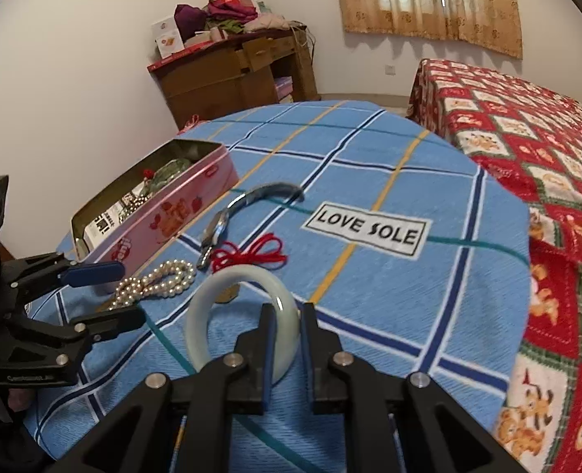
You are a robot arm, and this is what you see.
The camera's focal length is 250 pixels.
Of the spot at pixel 192,78 and the spot at pixel 105,318, the one sitting further away is the spot at pixel 192,78.
The camera is separated from the spot at pixel 245,357 by 0.078 m.
Weighing the spot at pixel 474,310 against the spot at pixel 389,199 for camera distance, the nearer is the spot at pixel 474,310.
Seen from the camera, of the spot at pixel 440,200 and the spot at pixel 305,57 the further one is the spot at pixel 305,57.
The 3D distance between the spot at pixel 389,199 and the spot at pixel 245,357 comes to 0.168 m.
